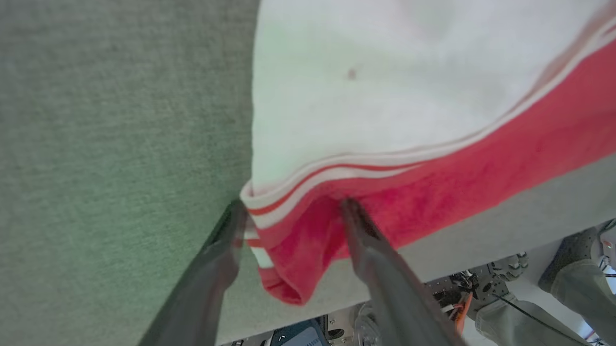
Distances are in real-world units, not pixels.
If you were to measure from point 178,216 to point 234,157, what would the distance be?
0.04m

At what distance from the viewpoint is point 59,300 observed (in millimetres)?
114

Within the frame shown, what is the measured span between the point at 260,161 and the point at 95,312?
4.60 inches

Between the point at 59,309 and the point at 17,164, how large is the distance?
7.9 cm

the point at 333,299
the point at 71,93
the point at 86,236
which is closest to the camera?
the point at 71,93

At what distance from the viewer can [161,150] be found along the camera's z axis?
9.2 centimetres

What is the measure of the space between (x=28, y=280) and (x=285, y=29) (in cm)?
15.3

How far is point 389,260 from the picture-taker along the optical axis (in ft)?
0.24

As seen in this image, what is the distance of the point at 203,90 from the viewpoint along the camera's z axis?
86mm

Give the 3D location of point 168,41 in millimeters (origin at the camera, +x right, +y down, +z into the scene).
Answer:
(-45, -42, 78)

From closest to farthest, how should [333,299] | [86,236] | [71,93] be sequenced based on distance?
[71,93] → [86,236] → [333,299]

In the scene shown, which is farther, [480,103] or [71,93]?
[480,103]

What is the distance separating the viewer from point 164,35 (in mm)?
77

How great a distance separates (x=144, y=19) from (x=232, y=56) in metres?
0.03

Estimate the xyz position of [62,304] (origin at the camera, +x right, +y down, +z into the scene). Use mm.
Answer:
(-118, 64, 115)

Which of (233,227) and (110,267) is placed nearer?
(233,227)

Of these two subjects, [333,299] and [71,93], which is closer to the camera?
[71,93]

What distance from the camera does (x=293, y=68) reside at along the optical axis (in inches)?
3.30

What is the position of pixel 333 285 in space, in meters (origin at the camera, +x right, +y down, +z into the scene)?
(0.016, 0.070, 0.163)

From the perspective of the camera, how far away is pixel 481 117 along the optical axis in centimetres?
11.4

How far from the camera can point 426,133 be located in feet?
0.36

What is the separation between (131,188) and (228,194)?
37 mm

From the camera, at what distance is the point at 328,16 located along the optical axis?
79 mm
